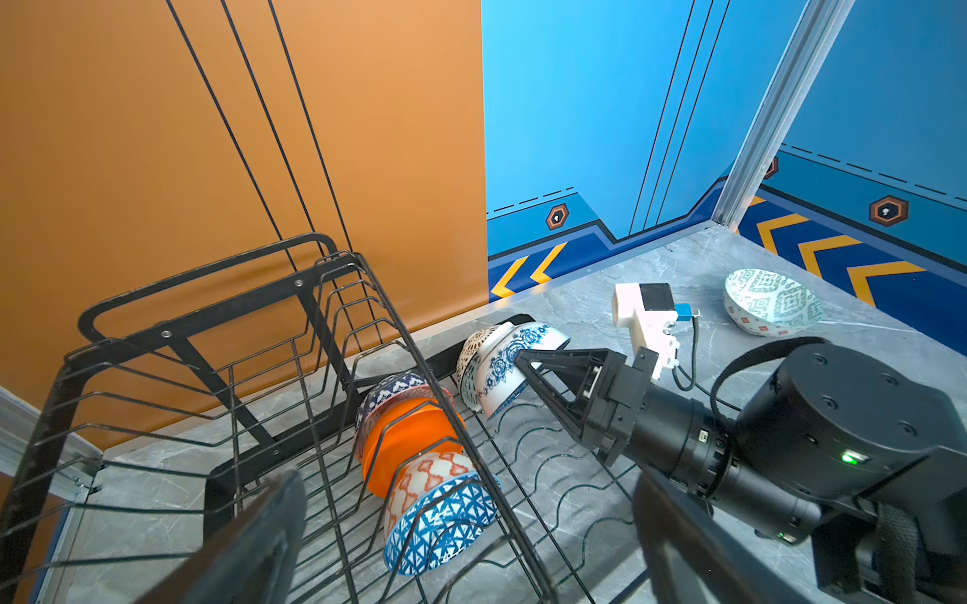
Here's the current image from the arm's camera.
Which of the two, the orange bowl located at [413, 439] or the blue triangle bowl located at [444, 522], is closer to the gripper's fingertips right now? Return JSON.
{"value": "orange bowl"}
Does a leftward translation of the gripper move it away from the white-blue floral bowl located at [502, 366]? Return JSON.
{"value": true}
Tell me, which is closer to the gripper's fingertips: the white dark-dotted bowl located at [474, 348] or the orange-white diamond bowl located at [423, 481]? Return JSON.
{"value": "orange-white diamond bowl"}
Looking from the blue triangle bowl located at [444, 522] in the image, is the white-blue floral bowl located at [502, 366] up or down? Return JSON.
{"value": "up"}
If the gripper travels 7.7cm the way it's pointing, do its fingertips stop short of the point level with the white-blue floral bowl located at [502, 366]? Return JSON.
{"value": true}
